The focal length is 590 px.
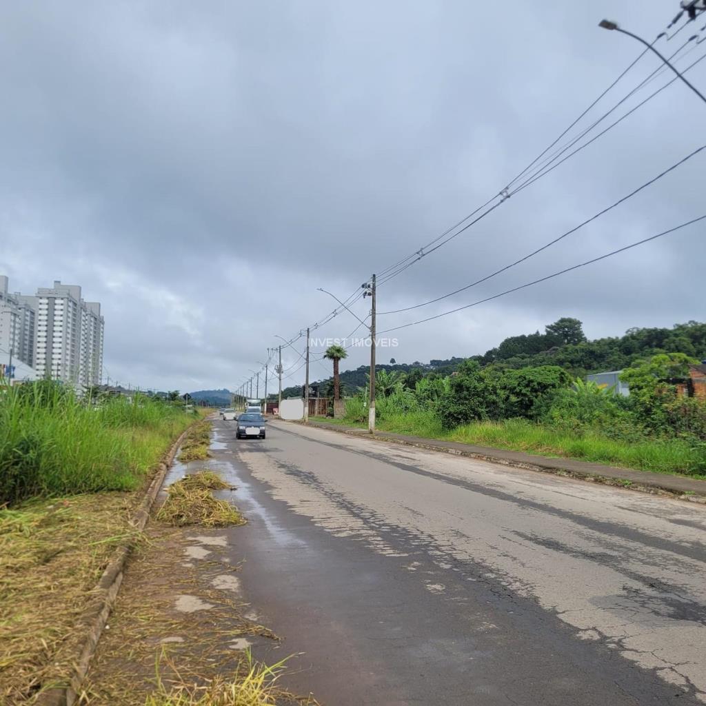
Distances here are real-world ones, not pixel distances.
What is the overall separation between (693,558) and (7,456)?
30.0 ft

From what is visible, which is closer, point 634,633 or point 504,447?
point 634,633

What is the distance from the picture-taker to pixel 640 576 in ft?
19.9

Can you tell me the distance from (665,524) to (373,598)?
5.99 meters

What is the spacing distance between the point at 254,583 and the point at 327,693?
232 centimetres

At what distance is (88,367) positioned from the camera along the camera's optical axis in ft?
42.2

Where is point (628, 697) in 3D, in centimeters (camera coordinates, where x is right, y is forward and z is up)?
(167, 354, -208)

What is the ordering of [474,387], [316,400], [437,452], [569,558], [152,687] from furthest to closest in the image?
1. [316,400]
2. [474,387]
3. [437,452]
4. [569,558]
5. [152,687]

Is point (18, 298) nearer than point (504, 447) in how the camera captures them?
No

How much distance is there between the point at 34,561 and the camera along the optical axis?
5719mm

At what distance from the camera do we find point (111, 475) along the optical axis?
10.5 meters

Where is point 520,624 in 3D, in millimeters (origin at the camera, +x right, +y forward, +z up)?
(1345, 4711, -2183)

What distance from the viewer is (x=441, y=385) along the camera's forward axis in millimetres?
38688

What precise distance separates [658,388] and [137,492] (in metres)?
16.6

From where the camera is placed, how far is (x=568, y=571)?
621cm

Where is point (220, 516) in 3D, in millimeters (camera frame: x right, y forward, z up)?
(-1950, 8648, -2419)

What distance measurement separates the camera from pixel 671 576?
6094 mm

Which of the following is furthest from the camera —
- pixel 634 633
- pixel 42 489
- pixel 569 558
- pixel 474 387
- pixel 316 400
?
pixel 316 400

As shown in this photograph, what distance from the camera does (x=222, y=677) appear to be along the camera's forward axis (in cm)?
361

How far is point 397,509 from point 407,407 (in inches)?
1295

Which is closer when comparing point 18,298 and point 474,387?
point 474,387

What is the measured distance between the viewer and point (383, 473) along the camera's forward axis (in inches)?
597

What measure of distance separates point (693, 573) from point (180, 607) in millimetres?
5246
